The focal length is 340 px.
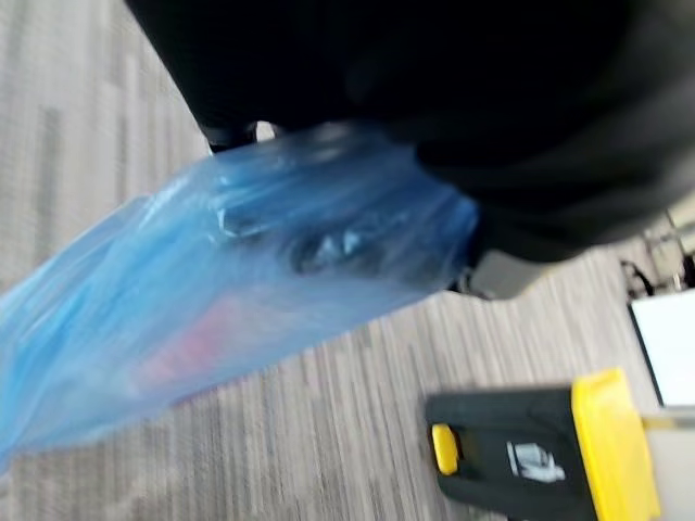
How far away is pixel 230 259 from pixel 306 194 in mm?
33

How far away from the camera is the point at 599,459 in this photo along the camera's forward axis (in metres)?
0.672

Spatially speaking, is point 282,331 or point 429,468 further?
point 429,468

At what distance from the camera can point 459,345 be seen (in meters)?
1.107

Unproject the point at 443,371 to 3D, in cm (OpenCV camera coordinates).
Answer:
(27.2, 27.7, 102.8)

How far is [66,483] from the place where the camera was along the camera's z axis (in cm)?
47.5

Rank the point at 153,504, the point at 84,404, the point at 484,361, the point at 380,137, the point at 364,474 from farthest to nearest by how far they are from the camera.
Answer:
the point at 484,361 → the point at 364,474 → the point at 153,504 → the point at 84,404 → the point at 380,137

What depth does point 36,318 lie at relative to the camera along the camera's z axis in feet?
0.401

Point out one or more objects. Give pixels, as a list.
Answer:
- bag (240,294)
- trash can (542,456)

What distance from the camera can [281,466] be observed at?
2.202ft

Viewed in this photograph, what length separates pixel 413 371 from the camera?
94.9 centimetres

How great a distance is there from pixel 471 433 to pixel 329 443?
41.2cm

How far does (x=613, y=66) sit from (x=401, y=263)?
0.074 meters

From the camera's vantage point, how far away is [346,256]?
111mm

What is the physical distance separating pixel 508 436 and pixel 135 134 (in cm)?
105.8

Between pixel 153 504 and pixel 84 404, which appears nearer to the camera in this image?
pixel 84 404

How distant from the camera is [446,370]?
3.413ft

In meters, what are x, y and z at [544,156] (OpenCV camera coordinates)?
(0.031, -0.020, 0.056)
